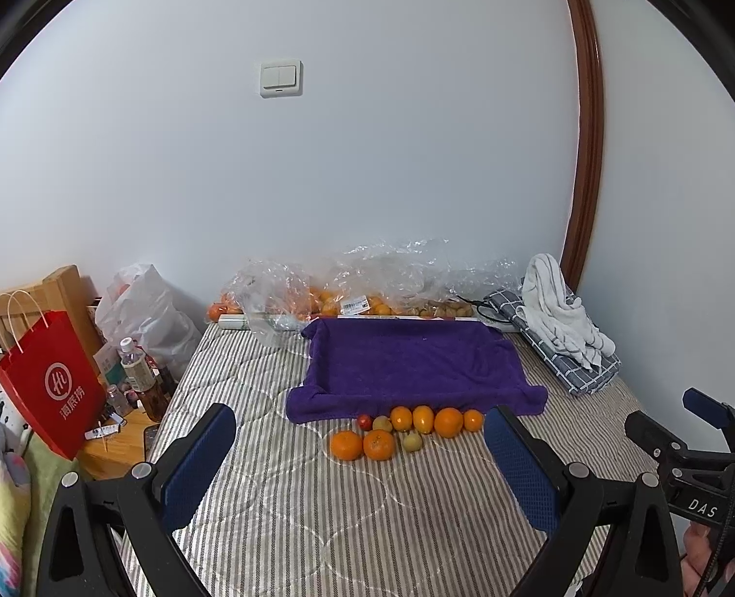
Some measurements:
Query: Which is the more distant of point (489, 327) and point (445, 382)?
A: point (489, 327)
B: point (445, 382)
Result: A
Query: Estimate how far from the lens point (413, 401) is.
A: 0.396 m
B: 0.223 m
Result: A
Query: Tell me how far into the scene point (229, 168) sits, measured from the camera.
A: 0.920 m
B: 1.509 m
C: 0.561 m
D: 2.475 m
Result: C
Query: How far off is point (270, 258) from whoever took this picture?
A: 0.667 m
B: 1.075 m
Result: A
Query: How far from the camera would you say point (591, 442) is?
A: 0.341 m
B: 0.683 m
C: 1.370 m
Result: A
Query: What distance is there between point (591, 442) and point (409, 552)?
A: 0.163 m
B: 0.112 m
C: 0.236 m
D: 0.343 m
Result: D
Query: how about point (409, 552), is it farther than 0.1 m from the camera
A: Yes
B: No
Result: A
